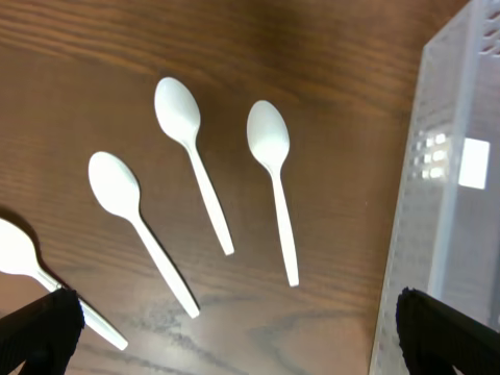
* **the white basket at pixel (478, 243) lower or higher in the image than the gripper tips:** Higher
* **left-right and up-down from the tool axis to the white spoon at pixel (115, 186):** 105 mm to the left, 59 mm down
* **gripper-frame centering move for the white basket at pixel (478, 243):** 227 mm to the right, 111 mm down
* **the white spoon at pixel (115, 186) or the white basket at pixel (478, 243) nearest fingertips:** The white spoon
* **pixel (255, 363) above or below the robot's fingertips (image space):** Below
